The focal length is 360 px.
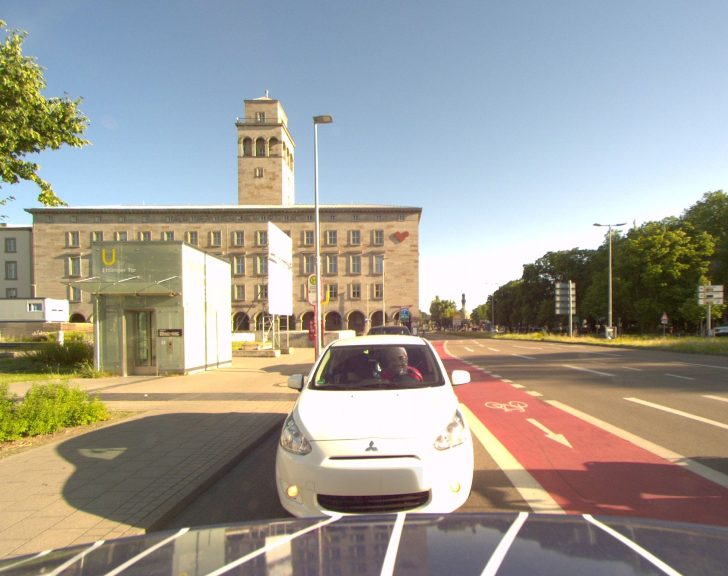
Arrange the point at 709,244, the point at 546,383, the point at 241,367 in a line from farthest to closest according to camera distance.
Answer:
the point at 709,244 > the point at 241,367 > the point at 546,383

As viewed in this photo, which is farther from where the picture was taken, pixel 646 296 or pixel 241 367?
pixel 646 296

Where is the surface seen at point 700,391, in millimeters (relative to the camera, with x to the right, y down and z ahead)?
(7696, 2327, 7218)

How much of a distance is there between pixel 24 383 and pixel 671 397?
1703 centimetres

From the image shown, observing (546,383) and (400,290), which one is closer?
(546,383)

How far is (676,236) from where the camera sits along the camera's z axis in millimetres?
47530

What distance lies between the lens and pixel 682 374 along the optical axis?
9686 millimetres

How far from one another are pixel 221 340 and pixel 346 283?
42.8 m

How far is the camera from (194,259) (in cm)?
1289

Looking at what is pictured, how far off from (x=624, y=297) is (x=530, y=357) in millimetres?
44038

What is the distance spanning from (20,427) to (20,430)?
2.0 inches

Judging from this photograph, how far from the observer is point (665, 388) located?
25.8 feet

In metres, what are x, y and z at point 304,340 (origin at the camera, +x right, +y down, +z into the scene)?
(-4.45, 4.14, 28.39)

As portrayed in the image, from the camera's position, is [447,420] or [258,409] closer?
[447,420]

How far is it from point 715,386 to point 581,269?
71.2 meters

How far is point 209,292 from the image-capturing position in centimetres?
1365

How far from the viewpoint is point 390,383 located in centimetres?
436

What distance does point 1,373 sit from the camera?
507 inches

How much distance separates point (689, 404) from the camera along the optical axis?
6.22m

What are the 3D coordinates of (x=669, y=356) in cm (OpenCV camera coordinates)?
(1360, 298, 1441)

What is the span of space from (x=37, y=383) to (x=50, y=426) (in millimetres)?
7710

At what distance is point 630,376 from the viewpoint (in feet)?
32.0

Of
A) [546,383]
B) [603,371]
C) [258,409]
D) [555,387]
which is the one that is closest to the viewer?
[258,409]
